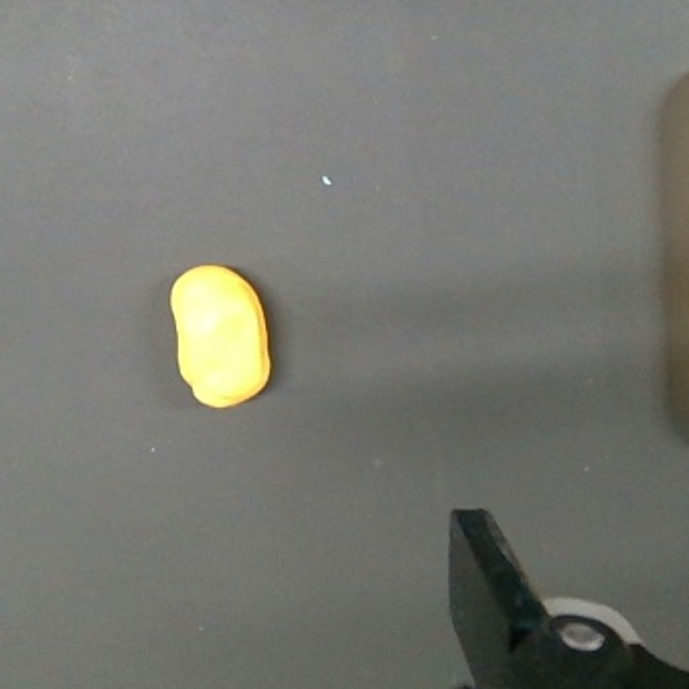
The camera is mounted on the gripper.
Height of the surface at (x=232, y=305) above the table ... 37 millimeters
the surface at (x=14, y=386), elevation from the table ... 0 millimeters
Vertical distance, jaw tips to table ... 368 millimeters
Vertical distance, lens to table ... 521 millimeters
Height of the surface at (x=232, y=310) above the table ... 38 millimeters
